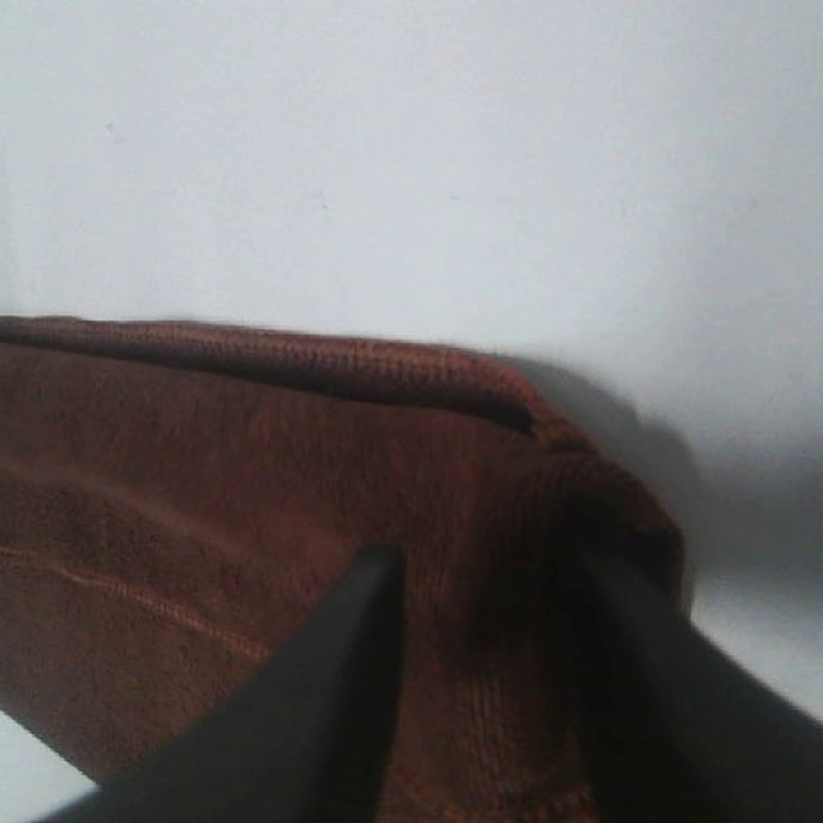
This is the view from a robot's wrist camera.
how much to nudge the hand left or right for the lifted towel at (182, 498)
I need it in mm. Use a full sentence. The lateral offset of the lifted towel at (182, 498) from the gripper fingertips is 61 millimeters to the left.
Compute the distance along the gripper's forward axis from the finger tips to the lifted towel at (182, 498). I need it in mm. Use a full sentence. For the fingertips to be even with the lifted towel at (182, 498), the arm must advance 62 millimeters.
